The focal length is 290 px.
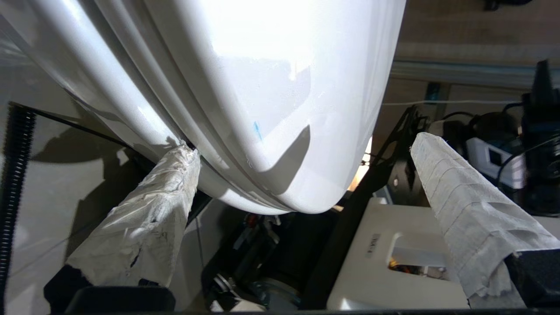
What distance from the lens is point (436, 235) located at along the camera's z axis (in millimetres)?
363

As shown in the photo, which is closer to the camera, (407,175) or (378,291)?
(378,291)

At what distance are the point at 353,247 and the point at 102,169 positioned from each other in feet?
1.482

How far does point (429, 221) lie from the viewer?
0.379 metres

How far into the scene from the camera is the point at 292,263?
440mm

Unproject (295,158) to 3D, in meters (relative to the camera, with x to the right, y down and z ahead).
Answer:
(0.009, -0.003, 0.149)

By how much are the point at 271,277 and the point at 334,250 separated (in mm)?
110

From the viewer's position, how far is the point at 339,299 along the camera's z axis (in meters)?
0.338

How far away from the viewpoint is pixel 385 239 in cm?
38.0

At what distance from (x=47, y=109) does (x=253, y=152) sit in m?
0.454

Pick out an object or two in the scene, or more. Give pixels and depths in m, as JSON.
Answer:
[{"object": "lid", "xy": [262, 88], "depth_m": 0.105}]

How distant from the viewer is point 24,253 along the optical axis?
1.443 feet

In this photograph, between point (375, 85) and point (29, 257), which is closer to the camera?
point (375, 85)

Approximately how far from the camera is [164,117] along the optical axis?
0.357ft

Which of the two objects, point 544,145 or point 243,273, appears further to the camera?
point 243,273

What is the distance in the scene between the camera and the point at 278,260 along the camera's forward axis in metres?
0.452

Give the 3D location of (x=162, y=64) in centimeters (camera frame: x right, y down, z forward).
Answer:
(-3.6, -3.1, 8.6)

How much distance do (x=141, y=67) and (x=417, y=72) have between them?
1.155 m
